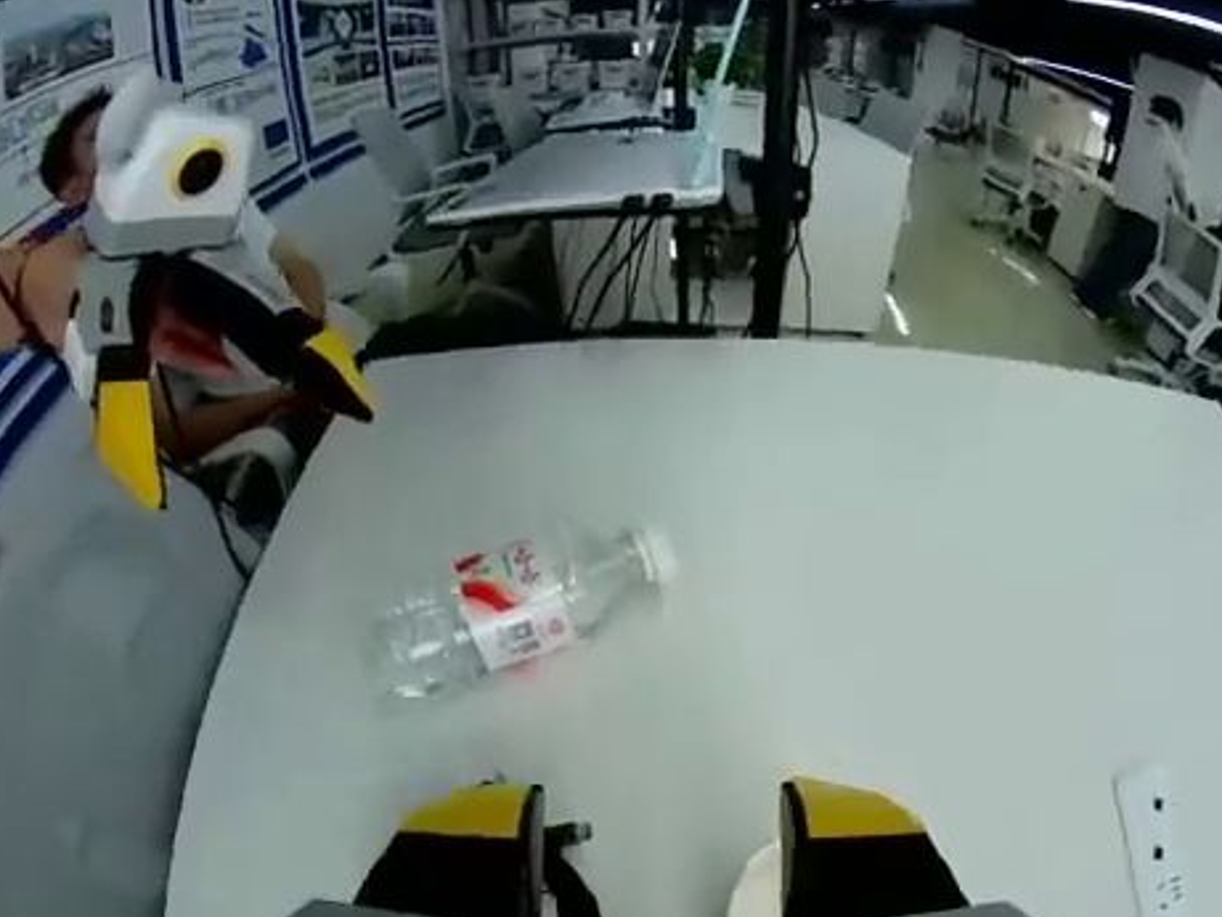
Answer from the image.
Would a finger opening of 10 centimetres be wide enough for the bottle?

yes

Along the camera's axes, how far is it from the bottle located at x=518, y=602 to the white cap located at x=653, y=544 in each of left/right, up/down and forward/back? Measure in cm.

right 6.5 centimetres, up 2.7 centimetres and forward 3.8 centimetres

